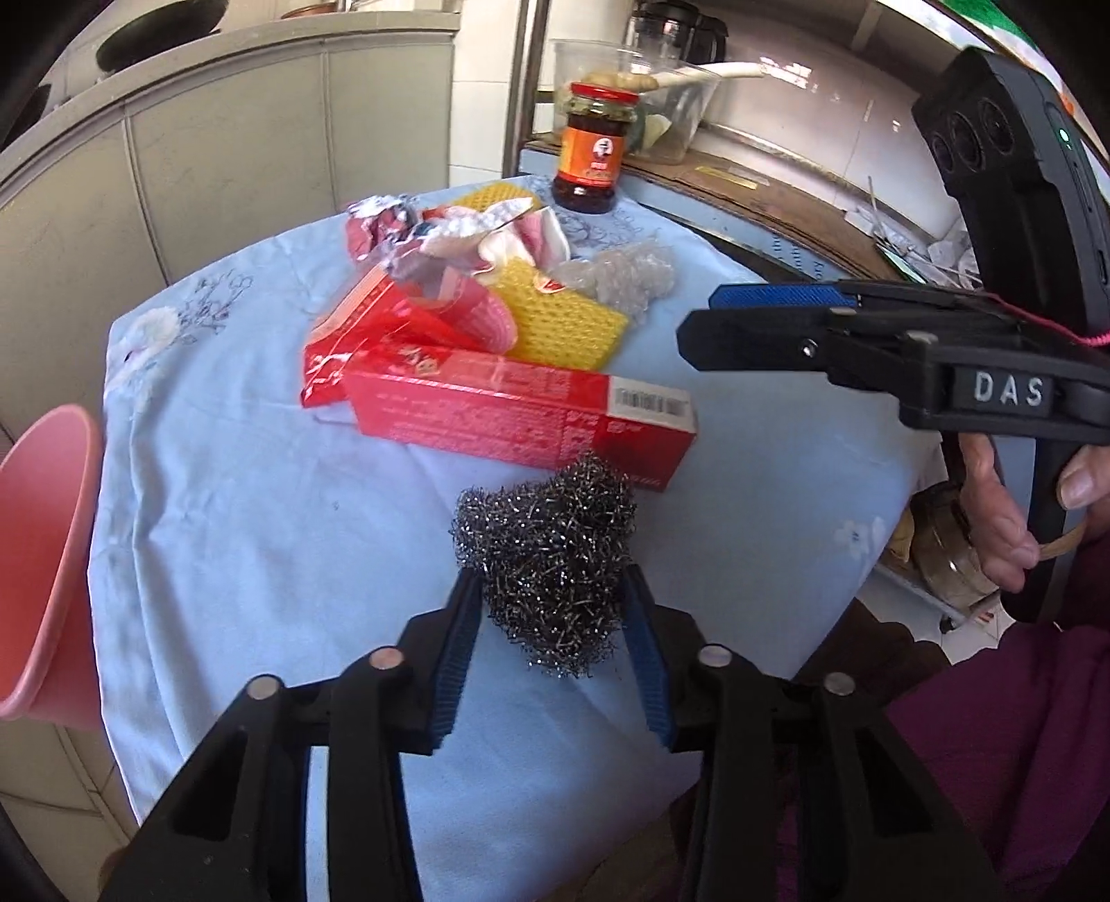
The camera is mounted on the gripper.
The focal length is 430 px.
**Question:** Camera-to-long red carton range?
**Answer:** 15.3cm

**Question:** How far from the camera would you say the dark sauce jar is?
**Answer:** 28.1cm

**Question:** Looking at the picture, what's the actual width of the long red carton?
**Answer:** 4.1cm

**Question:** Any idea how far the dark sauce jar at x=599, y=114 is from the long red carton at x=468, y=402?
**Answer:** 32.6cm

